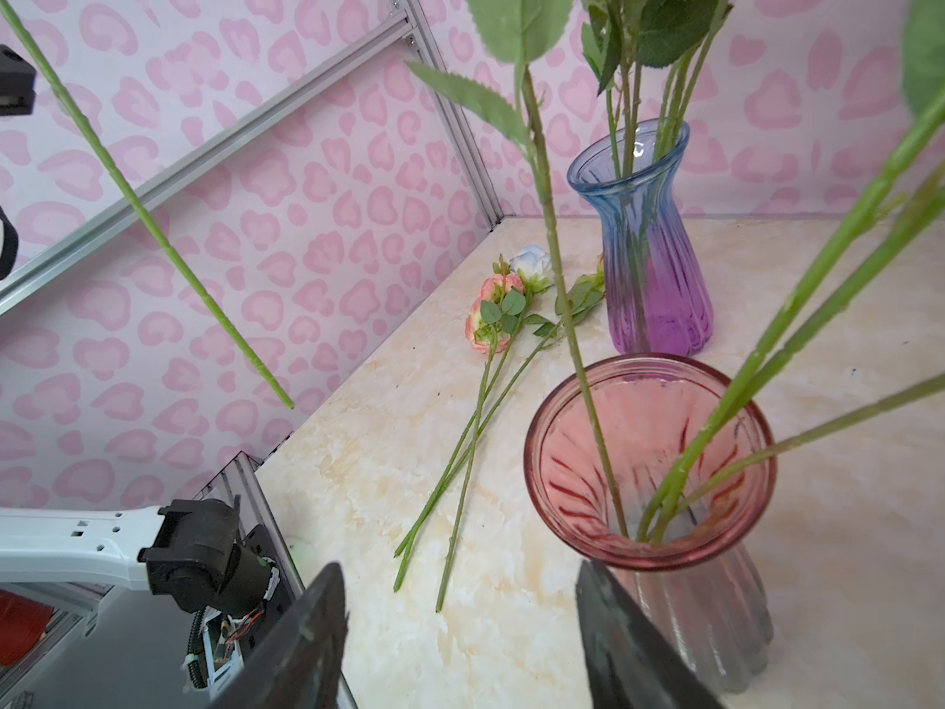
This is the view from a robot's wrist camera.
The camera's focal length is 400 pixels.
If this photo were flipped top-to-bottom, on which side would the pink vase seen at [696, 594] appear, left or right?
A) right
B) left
A)
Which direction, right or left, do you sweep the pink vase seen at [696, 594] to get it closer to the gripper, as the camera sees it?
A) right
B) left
B)
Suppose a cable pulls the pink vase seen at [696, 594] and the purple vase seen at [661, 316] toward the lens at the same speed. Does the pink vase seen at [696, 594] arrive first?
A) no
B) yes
B)
